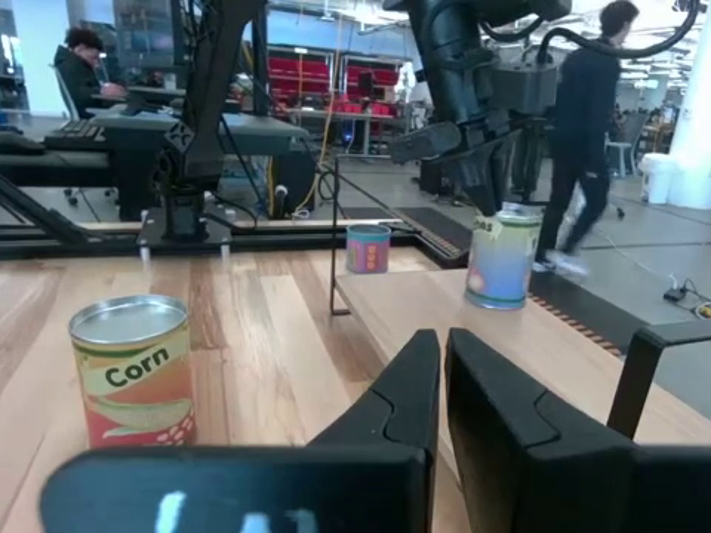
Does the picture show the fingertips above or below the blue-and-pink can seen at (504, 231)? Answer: below
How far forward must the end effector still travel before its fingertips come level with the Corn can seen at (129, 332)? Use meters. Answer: 0.173 m
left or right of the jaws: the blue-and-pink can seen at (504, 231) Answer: right
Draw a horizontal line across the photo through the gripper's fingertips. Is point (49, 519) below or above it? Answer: below
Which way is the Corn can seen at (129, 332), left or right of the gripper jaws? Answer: left
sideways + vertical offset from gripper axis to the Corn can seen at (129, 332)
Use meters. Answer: left by 0.178 m, down by 0.086 m
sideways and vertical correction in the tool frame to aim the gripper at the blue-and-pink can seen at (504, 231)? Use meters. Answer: right by 0.098 m, down by 0.076 m
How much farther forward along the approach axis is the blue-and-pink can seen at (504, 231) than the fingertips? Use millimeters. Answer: 367 mm
